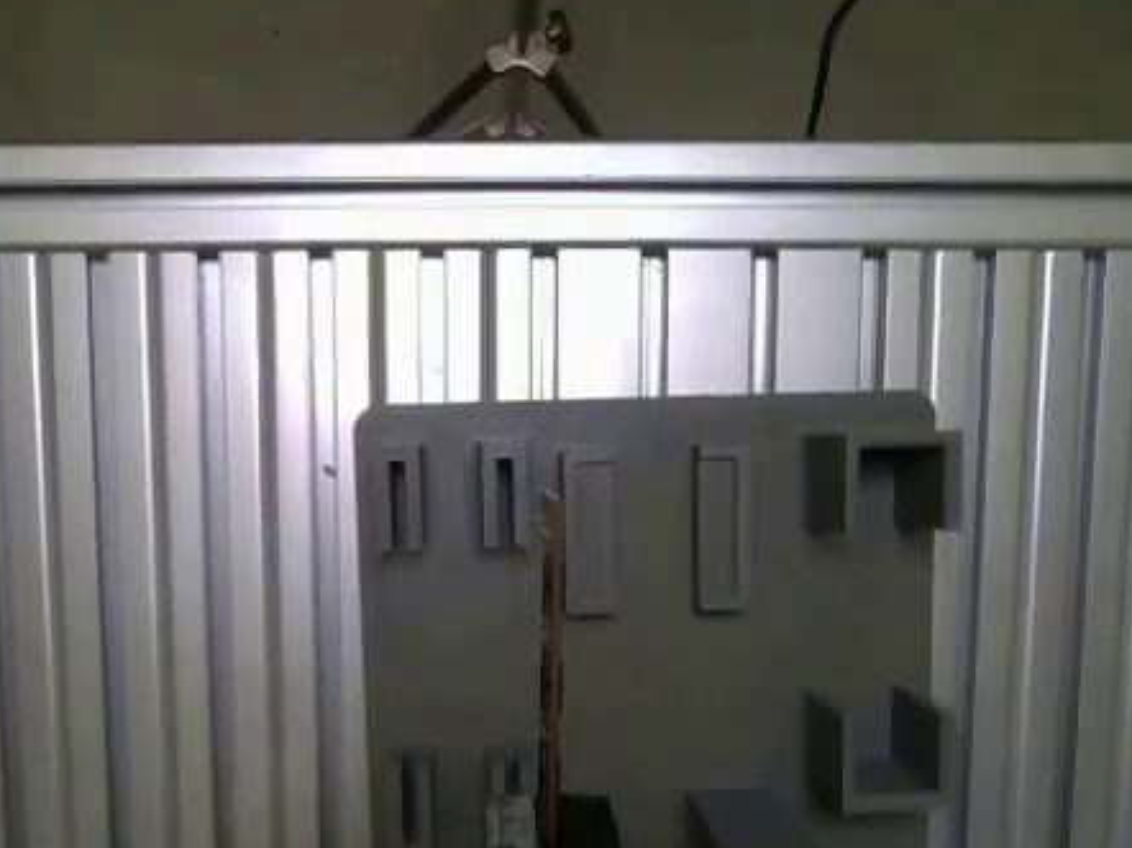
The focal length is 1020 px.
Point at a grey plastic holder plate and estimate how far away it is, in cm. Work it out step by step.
Pixel: (751, 536)
Opposite edges: (367, 659), (928, 659)
Span in the image = 928 - 367 = 561 px
Physical span ≈ 20.4 cm
Distance from the camera = focal length * physical span / span in the image = 1020 * 20.4 / 561 = 37.1 cm
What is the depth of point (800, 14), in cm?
108.5
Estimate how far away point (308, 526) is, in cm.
36.8
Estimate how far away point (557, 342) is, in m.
0.361
